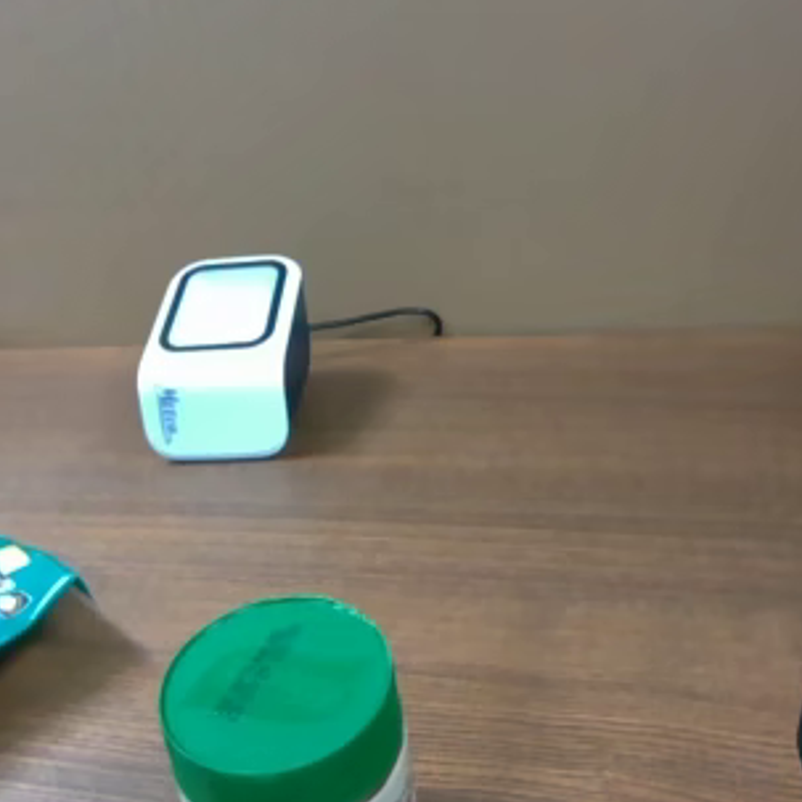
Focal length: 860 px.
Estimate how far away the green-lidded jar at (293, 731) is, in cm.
21.9
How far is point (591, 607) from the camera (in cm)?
36.7
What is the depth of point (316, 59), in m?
0.57
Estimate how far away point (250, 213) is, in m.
0.63
